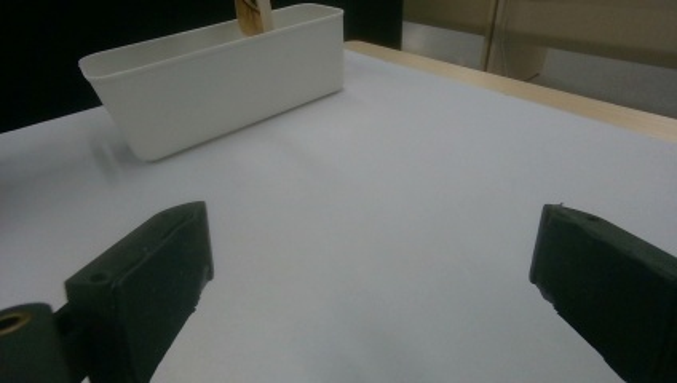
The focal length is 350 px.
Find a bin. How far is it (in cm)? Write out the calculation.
Pixel: (216, 75)
Endpoints: (108, 112), (343, 37)
Span in pixels = √((343 − 108)² + (112 − 37)²) = 247 px
True span ≈ 25.9 cm
Depth = focal length × true span ÷ span in pixels = 350 × 25.9 ÷ 247 = 36.7 cm
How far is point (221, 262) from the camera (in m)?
0.246
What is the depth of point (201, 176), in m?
0.332
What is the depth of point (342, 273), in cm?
22.9
